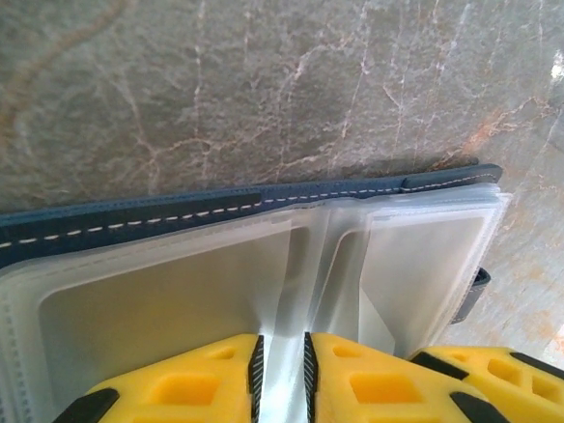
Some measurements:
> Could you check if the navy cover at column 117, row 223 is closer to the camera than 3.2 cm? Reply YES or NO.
NO
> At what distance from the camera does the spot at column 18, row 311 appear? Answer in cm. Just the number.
5.5
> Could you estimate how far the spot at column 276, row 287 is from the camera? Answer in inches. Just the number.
3.4
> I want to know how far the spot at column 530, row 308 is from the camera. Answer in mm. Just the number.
335
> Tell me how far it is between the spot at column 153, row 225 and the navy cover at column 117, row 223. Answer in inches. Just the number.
0.2
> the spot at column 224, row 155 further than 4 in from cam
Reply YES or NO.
NO
